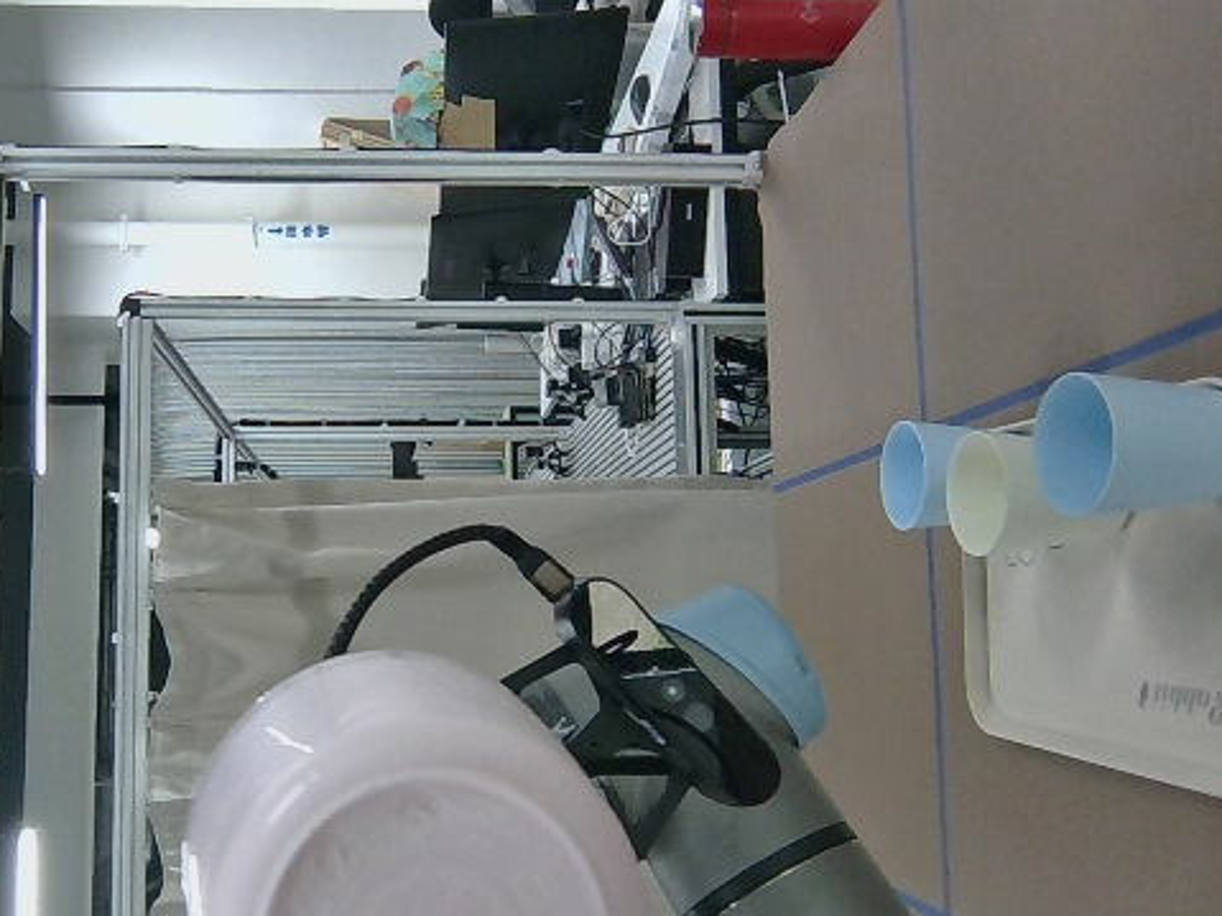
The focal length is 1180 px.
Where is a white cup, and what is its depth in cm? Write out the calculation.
Location: (1001, 514)
Opposite edges: (1025, 437), (1037, 549)
Apparent span = √((1037 − 1025)² + (549 − 437)²) = 113 px
True span ≈ 6.7 cm
Depth = focal length × true span / apparent span = 1180 × 6.7 / 113 = 70.0 cm
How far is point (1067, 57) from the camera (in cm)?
77.2
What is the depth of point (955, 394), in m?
0.934
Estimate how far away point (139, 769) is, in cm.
187.7
